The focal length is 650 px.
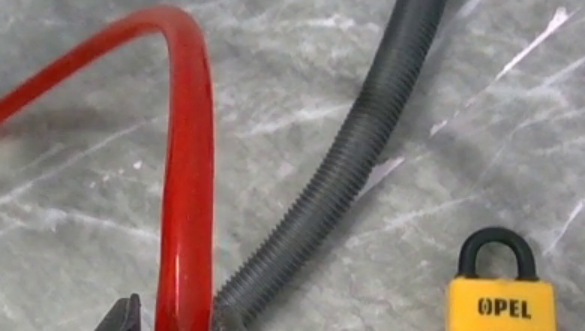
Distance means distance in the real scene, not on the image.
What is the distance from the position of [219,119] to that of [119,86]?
0.070m

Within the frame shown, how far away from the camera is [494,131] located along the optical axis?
35.1 centimetres

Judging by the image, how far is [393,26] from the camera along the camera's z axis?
352 millimetres

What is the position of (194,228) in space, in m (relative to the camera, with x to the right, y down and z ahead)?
(-0.021, 0.014, 0.139)

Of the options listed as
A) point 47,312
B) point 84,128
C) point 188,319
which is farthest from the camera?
point 84,128

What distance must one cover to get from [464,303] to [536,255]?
0.172 ft

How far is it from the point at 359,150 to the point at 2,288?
8.74 inches

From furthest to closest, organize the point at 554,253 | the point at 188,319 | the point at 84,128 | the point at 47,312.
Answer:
the point at 84,128 > the point at 47,312 > the point at 554,253 > the point at 188,319

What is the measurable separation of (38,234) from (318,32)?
0.663 ft

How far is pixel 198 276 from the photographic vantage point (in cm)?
13.4

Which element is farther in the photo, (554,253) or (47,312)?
(47,312)

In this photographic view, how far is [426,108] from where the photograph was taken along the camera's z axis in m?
0.361

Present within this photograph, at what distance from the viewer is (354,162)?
1.091 feet

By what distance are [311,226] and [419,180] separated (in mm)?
64

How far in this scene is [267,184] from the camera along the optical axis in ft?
1.181

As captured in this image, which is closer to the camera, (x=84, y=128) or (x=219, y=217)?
(x=219, y=217)

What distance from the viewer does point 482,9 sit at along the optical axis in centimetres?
37.4

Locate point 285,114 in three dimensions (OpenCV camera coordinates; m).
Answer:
(-0.005, -0.028, 0.372)

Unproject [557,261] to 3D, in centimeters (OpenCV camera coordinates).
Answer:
(12.5, 4.7, 32.6)

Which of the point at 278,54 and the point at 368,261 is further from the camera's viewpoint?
the point at 278,54

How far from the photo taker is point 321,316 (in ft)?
1.093

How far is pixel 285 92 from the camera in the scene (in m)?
0.376

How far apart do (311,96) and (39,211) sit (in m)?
0.174
